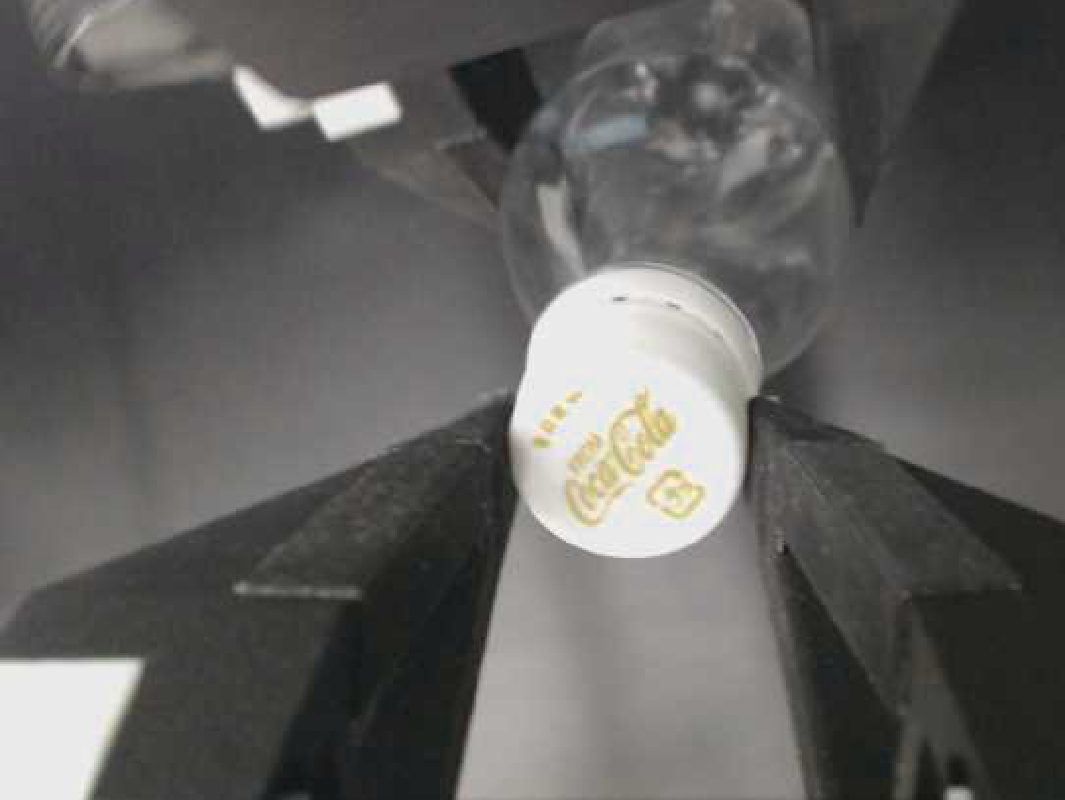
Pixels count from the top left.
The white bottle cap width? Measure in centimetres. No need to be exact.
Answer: 3cm.
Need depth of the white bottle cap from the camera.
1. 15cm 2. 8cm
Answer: 1.
